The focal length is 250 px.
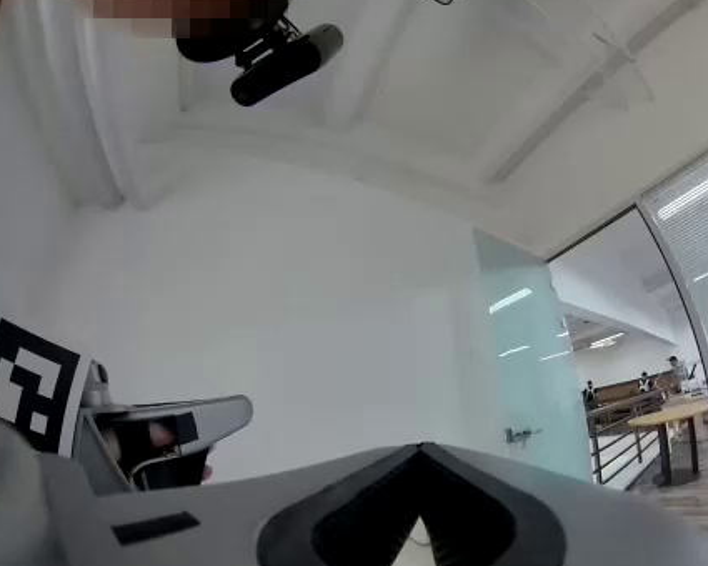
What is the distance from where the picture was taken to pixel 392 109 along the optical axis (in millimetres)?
1892

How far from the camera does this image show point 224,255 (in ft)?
3.638

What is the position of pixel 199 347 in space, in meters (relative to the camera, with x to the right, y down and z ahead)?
(-0.592, 0.219, 0.903)

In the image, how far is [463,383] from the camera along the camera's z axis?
1.117 meters

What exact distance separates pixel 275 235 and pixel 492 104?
1.993 meters

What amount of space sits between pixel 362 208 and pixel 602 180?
5.774ft

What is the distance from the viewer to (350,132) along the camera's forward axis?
1.968 meters

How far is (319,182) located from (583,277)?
321.1 cm

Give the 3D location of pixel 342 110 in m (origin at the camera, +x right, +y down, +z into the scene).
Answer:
(-0.144, -1.337, 1.851)

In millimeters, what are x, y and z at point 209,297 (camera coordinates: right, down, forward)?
(-590, 43, 1008)

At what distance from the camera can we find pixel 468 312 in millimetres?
1334

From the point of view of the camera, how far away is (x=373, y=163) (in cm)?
192.3

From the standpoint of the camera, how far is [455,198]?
2.117 meters

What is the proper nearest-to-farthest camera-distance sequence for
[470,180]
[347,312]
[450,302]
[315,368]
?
[315,368] < [347,312] < [450,302] < [470,180]

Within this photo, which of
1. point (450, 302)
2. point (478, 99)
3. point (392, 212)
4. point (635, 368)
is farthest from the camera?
point (635, 368)

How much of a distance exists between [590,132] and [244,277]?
2615mm

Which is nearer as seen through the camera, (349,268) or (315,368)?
(315,368)

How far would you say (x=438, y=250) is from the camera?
4.852ft

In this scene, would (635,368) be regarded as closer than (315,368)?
No

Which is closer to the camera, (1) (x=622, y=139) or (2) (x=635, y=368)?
(1) (x=622, y=139)

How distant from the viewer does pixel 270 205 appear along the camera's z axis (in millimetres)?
1295

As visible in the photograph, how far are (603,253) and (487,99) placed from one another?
324.5 centimetres

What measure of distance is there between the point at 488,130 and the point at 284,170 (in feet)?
5.853
